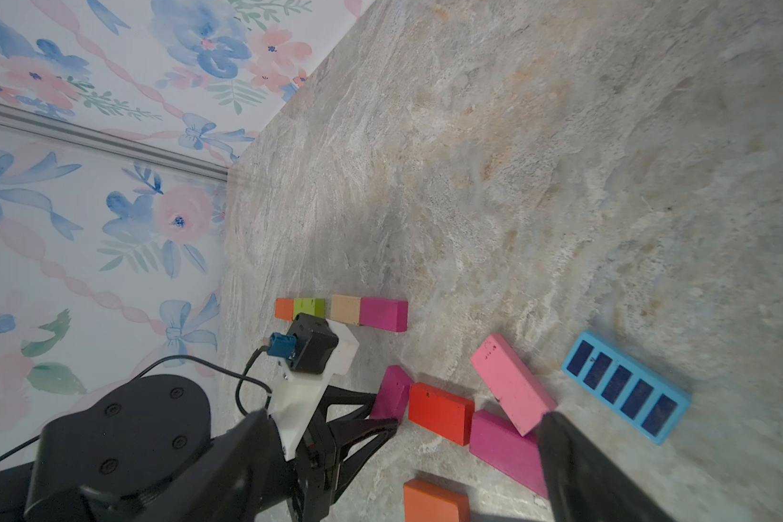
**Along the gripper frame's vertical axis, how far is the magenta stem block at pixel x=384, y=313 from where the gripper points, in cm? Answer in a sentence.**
The up/down move of the end effector in its own frame that lines it up with the magenta stem block at pixel x=384, y=313 is 12 centimeters down.

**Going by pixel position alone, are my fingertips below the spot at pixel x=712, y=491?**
No.

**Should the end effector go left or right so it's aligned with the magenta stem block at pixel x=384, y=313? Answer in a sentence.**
From the hand's current position, the magenta stem block at pixel x=384, y=313 is to the left.

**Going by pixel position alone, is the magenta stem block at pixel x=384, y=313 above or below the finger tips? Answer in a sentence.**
The magenta stem block at pixel x=384, y=313 appears above the finger tips in the photo.

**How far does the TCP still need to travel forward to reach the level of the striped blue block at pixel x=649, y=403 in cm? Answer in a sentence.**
The approach-axis offset between the TCP and the striped blue block at pixel x=649, y=403 is 6 centimeters.

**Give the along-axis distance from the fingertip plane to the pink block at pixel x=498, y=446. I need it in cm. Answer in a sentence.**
The pink block at pixel x=498, y=446 lies ahead of the gripper tips, along the gripper axis, by 9 centimeters.

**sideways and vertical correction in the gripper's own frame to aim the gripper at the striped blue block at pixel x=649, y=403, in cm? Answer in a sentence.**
Aligning the claw with the striped blue block at pixel x=649, y=403 in the gripper's own frame takes 13 centimeters to the right and 6 centimeters down.

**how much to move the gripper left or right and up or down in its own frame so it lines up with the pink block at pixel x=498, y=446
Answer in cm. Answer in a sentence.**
In the gripper's own frame, pointing the fingers straight at the pink block at pixel x=498, y=446 calls for a shift of 6 centimeters to the right and 14 centimeters down.

